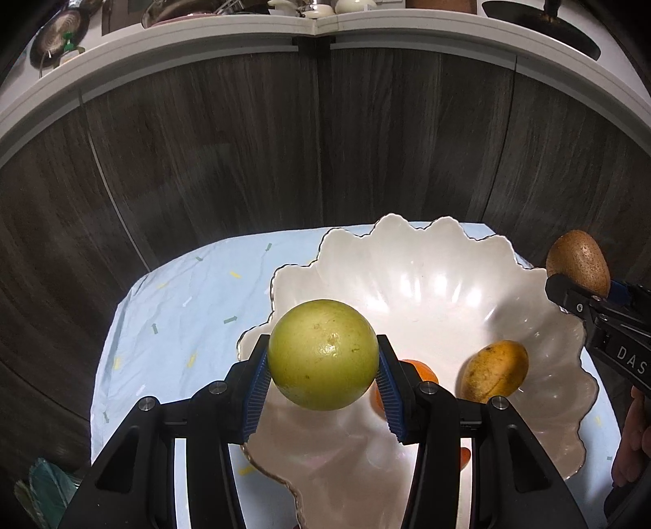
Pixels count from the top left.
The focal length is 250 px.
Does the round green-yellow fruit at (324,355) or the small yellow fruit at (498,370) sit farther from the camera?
The small yellow fruit

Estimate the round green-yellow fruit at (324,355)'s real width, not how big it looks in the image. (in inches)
1.6 in

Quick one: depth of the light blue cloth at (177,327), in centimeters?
22.5 cm

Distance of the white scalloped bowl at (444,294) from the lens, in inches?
9.0 in

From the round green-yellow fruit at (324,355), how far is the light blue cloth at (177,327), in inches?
8.2 in

